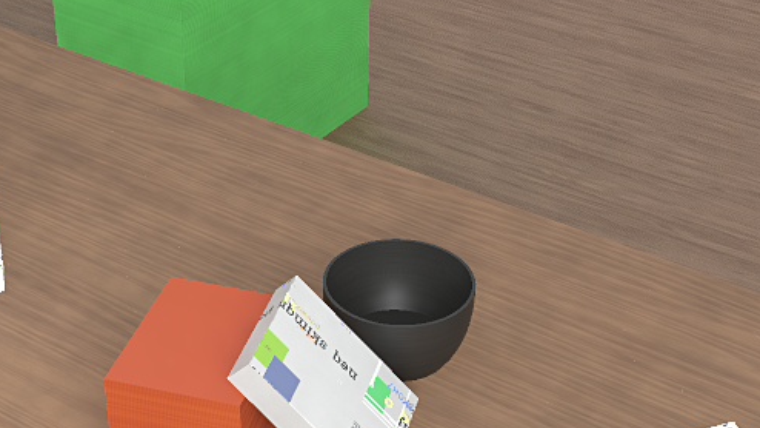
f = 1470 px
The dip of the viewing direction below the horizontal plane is 33 deg.
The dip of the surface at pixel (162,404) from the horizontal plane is 90 deg.
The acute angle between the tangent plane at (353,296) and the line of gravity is 18 deg.
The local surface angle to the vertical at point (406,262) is 5 deg.
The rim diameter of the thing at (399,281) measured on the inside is 4.0 inches.
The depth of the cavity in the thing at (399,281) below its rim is 2.1 inches.
